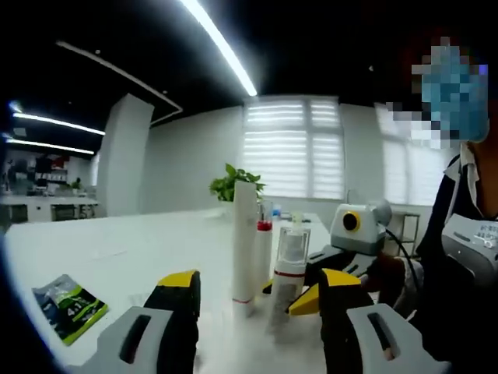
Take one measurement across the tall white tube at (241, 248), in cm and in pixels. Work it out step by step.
Physical size: about 2.4 cm
Edge pixels: (233, 248), (253, 248)
Size in pixels = 253 - 233 = 20 px
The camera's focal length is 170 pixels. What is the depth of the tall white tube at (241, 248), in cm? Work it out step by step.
Depth = focal length * physical size / size in pixels = 170 * 2.4 / 20 = 20.4 cm
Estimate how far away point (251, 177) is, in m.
1.123
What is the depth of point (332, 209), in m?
2.271
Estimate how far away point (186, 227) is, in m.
0.767
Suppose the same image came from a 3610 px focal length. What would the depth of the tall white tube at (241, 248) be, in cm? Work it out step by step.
Depth = focal length * physical size / size in pixels = 3610 * 2.4 / 20 = 433.2 cm
